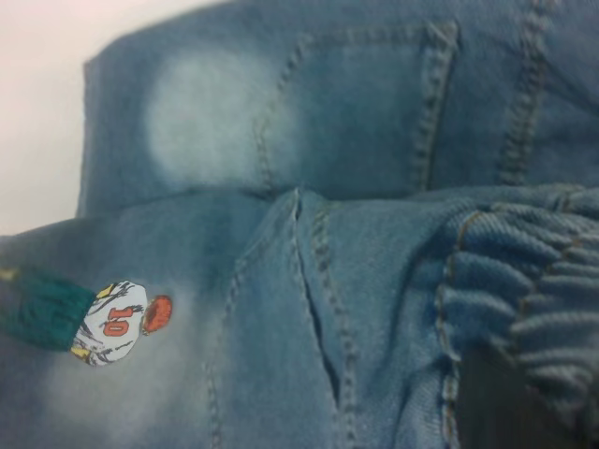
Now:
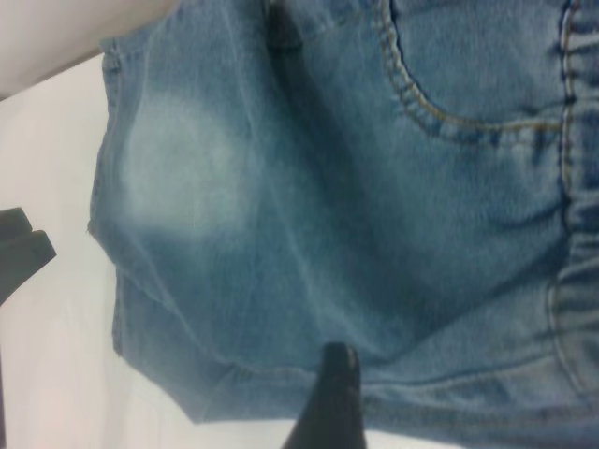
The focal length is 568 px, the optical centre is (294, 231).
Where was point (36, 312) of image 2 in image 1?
out of view
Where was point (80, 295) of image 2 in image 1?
[45, 200]
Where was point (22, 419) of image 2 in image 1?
out of view
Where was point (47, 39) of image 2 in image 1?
out of view
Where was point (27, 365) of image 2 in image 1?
out of view
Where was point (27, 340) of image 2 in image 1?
out of view
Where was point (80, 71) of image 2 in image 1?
out of view
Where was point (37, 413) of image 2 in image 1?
out of view
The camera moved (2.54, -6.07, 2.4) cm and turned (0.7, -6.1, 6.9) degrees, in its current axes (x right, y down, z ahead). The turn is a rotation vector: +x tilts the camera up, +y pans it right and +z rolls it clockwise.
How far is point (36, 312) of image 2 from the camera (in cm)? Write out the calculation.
Match in image 1: out of view, so can't triangulate
Depth by eye ≈ 65.3 cm
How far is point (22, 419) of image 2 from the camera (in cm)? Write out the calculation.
Match in image 1: out of view, so can't triangulate
Depth by eye ≈ 72.5 cm
